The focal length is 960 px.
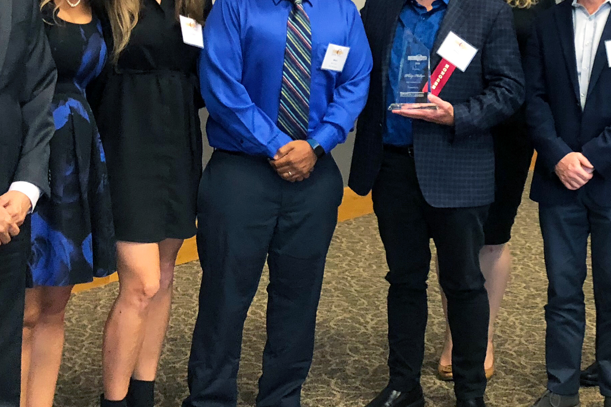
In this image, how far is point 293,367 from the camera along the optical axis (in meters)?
3.10

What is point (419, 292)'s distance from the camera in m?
3.13

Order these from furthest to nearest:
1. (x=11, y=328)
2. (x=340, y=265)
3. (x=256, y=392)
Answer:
(x=340, y=265) → (x=256, y=392) → (x=11, y=328)

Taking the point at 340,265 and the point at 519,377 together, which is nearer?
the point at 519,377

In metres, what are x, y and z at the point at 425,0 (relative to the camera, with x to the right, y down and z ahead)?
(0.37, -0.63, 2.97)

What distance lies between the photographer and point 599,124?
2.92 m

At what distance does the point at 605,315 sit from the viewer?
302 cm

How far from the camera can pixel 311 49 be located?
2839 millimetres

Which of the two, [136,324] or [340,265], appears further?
[340,265]

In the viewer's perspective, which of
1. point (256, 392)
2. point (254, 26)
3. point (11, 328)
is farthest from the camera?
point (256, 392)

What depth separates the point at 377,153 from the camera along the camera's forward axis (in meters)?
3.04

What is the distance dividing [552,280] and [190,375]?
1.19 m

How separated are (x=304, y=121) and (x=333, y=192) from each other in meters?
0.26

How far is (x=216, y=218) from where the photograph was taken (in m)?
2.86

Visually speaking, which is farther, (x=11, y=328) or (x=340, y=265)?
(x=340, y=265)

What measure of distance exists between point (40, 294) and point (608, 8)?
1.86 metres

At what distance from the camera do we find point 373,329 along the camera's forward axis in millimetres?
4232

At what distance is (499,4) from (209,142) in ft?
3.30

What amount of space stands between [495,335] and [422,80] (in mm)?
1584

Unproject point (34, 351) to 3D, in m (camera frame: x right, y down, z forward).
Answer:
(-0.72, 0.40, 2.66)

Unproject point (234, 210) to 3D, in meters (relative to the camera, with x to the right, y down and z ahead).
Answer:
(-0.20, 0.02, 2.85)

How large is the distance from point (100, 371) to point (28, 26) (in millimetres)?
1796

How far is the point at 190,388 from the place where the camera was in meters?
2.93
